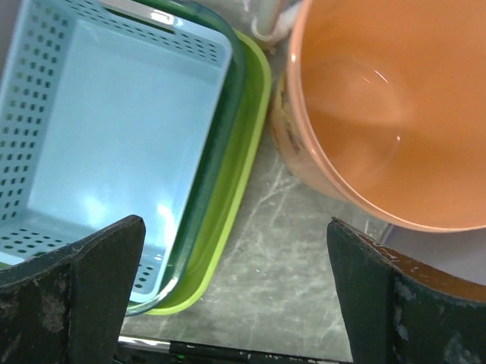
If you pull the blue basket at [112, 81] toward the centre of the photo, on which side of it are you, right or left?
right

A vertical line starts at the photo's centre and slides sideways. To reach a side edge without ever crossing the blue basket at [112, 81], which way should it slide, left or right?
right

